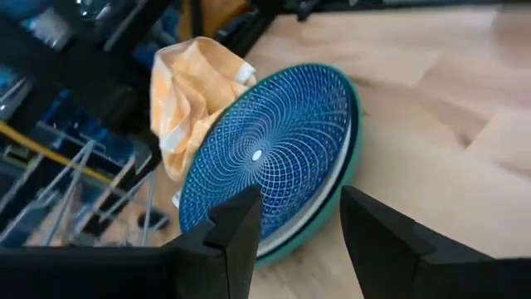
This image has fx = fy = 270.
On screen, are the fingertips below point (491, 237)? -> no
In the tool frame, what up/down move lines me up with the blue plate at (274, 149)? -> 0.041 meters down
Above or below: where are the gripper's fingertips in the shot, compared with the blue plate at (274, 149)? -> below
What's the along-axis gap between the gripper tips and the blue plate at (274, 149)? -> ~0.177 meters
